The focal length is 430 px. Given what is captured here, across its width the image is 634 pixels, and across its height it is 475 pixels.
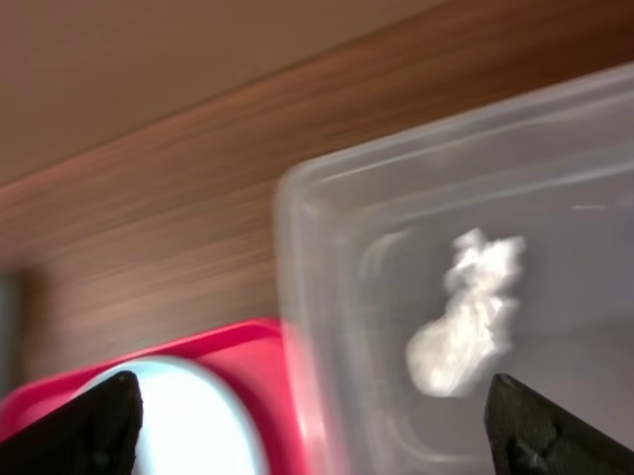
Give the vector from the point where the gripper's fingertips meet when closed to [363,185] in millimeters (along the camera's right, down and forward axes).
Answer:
(24, -60, 118)

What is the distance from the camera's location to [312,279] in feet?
0.707

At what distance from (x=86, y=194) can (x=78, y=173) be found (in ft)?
0.092

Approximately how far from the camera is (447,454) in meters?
0.255

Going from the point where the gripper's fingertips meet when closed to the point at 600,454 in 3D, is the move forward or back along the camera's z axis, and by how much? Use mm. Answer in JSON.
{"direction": "back", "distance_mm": 34}

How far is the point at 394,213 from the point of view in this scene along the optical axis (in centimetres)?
29.7

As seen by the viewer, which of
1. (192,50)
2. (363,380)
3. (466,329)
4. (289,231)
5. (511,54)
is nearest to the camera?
(289,231)

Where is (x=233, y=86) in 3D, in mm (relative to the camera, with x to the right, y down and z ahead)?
(-75, -135, 380)

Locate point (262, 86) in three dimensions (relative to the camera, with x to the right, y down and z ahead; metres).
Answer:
(-0.048, -0.133, 0.375)

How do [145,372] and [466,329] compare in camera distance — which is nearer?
[466,329]

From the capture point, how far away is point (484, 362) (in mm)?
245

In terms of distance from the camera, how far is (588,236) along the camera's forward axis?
26.2cm

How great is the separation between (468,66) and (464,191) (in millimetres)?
104

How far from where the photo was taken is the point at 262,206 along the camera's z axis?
0.344m

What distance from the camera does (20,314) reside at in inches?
15.52

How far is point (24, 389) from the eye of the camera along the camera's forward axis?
0.350 meters

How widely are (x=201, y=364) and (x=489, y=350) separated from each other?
0.664 ft

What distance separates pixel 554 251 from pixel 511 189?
0.047 metres

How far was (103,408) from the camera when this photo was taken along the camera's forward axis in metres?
0.078

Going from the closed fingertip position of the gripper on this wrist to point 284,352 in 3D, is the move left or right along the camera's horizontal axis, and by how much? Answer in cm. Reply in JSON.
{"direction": "left", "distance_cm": 2.2}

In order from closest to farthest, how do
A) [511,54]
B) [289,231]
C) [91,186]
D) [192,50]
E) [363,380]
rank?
[289,231] → [363,380] → [511,54] → [192,50] → [91,186]

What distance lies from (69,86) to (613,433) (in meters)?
0.445

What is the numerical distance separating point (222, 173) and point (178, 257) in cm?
8.0

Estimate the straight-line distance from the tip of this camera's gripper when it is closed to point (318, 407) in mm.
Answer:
105

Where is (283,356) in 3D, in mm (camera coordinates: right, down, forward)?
(-24, 85, 303)

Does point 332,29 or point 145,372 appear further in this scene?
point 332,29

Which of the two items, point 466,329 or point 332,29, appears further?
point 332,29
